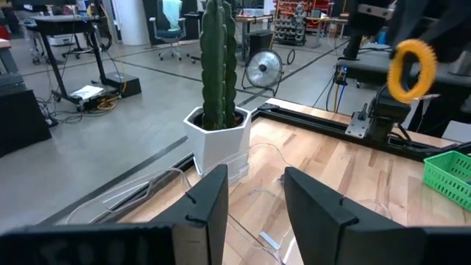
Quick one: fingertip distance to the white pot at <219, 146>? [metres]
0.363
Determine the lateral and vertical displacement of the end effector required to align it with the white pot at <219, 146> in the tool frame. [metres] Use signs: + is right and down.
-0.047, 0.127
